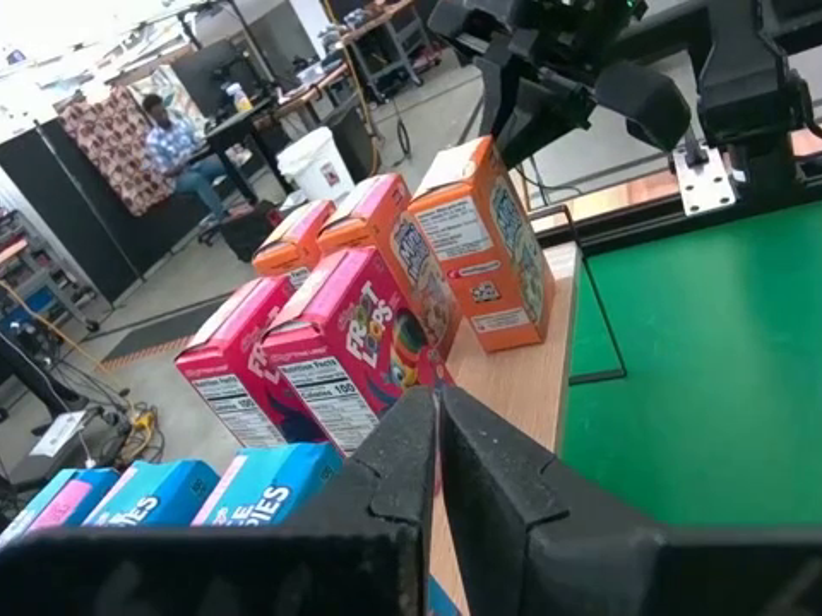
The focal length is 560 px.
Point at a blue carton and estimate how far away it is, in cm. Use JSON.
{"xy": [158, 497], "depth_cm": 19.5}
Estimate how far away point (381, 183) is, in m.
0.385
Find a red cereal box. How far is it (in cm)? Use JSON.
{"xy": [348, 348], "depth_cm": 26.2}
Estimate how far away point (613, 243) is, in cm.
68.0
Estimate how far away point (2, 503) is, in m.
2.679
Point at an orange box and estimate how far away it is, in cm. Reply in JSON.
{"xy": [470, 214], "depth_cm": 31.2}
